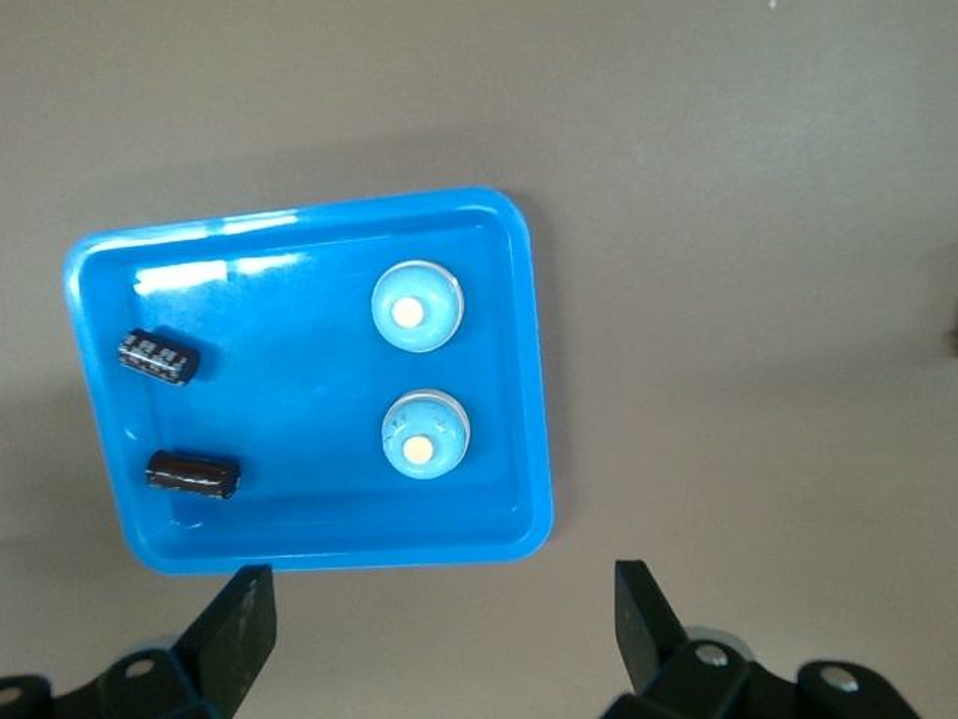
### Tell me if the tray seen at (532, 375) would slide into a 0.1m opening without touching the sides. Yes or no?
no

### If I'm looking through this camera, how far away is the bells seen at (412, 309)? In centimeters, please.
~37cm

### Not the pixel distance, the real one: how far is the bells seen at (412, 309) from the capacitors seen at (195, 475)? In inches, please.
~8in

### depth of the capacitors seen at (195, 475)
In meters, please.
~0.42m

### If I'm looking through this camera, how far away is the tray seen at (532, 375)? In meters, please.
~0.39m

